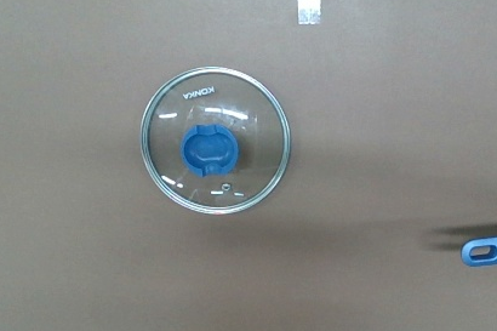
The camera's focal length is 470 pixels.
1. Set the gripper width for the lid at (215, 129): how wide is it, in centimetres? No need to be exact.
I'd estimate 17 cm.
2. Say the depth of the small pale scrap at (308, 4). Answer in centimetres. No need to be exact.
Estimated at 51 cm.
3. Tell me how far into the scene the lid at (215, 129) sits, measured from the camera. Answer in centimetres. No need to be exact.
49 cm.
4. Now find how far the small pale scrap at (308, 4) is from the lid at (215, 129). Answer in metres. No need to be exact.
0.17 m or so.
